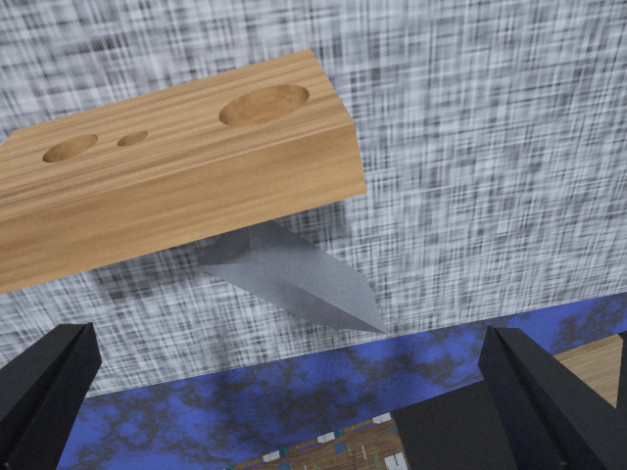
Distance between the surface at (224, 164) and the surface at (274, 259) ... 78 mm
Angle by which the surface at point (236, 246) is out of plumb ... 0 degrees
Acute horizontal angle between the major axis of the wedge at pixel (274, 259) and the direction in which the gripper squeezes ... 38 degrees
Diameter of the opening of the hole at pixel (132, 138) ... 10 mm
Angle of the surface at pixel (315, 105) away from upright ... 0 degrees
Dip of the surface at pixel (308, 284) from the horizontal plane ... 90 degrees
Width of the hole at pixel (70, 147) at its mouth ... 18 mm
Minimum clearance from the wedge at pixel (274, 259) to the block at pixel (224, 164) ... 37 mm
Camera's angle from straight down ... 37 degrees
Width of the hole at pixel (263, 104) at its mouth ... 28 mm
